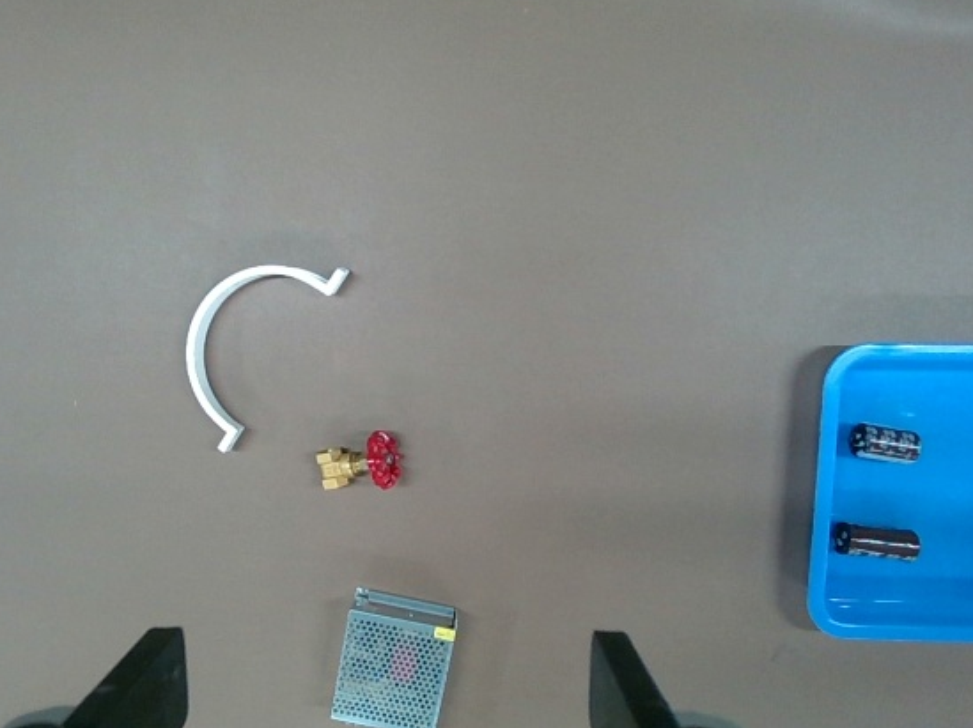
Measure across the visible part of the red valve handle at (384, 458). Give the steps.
True size ≈ 5.0 cm
Edge pixels: (384, 431), (384, 487)
Size in pixels = 487 - 431 = 56 px
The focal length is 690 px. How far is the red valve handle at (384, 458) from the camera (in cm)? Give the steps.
Distance from the camera = focal length · true size / size in pixels = 690 · 5.0 / 56 = 61.6 cm
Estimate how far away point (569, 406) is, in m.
0.629
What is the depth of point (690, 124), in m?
0.595
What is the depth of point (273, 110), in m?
0.611
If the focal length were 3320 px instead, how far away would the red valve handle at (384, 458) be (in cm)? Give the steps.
Distance from the camera = focal length · true size / size in pixels = 3320 · 5.0 / 56 = 296.4 cm
